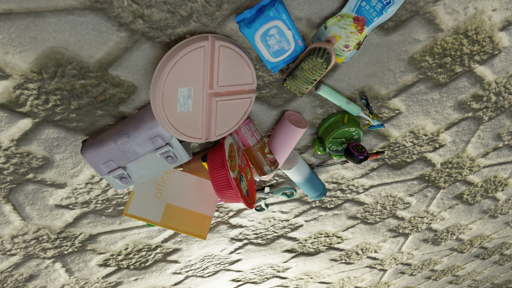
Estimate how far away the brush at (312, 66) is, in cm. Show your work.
Edge pixels: (335, 37), (288, 89)
Real span parallel to the image plane ~ 14.2 cm
Span in the image = sqrt((335 - 288)**2 + (89 - 37)**2) = 70 px
Focal length ~ 370 px
Depth = focal length * real span / span in the image = 370 * 14.2 / 70 = 75.1 cm
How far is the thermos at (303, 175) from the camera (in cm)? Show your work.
Edge pixels: (287, 157), (322, 198)
Real span parallel to the image plane ~ 15.5 cm
Span in the image = sqrt((322 - 287)**2 + (198 - 157)**2) = 54 px
Depth = focal length * real span / span in the image = 370 * 15.5 / 54 = 106.2 cm
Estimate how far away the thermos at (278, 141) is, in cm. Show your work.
Edge pixels: (300, 113), (257, 180)
Real span parallel to the image plane ~ 20.0 cm
Span in the image = sqrt((300 - 257)**2 + (180 - 113)**2) = 80 px
Depth = focal length * real span / span in the image = 370 * 20.0 / 80 = 92.5 cm
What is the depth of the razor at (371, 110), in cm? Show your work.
Edge pixels: (361, 95), (381, 128)
Real span parallel to the image plane ~ 9.9 cm
Span in the image = sqrt((381 - 361)**2 + (128 - 95)**2) = 39 px
Depth = focal length * real span / span in the image = 370 * 9.9 / 39 = 93.9 cm
